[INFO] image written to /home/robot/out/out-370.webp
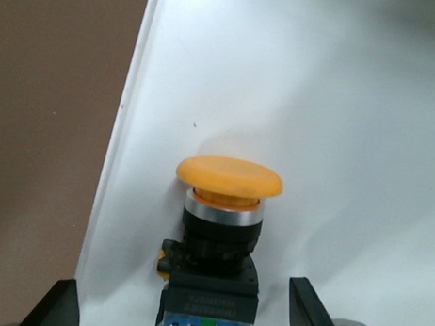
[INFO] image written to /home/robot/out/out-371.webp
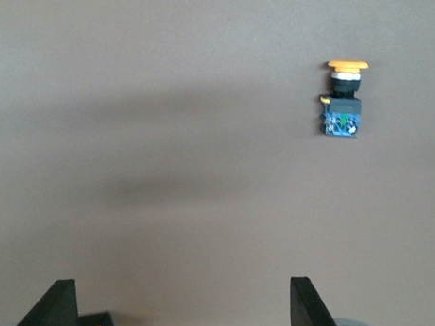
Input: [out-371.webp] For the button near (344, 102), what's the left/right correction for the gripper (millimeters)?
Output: Roughly 153 millimetres right.
